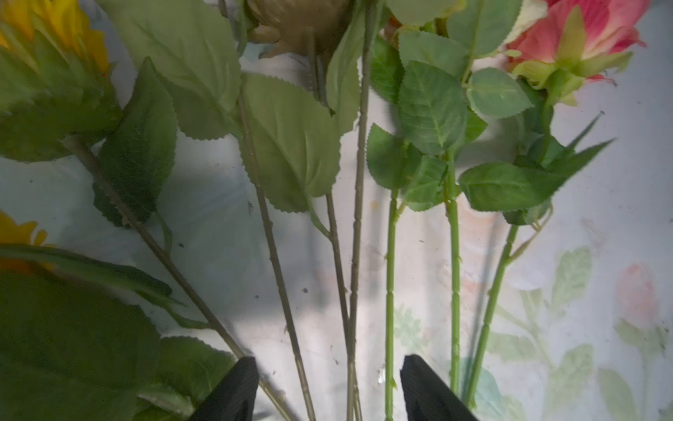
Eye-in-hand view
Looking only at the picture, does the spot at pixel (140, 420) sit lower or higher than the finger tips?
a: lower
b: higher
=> a
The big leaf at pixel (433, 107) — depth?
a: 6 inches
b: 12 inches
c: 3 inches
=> a
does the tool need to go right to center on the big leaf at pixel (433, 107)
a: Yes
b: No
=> a
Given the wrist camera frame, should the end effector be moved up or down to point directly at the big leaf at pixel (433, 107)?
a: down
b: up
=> b
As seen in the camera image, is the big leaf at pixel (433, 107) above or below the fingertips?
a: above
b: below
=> a
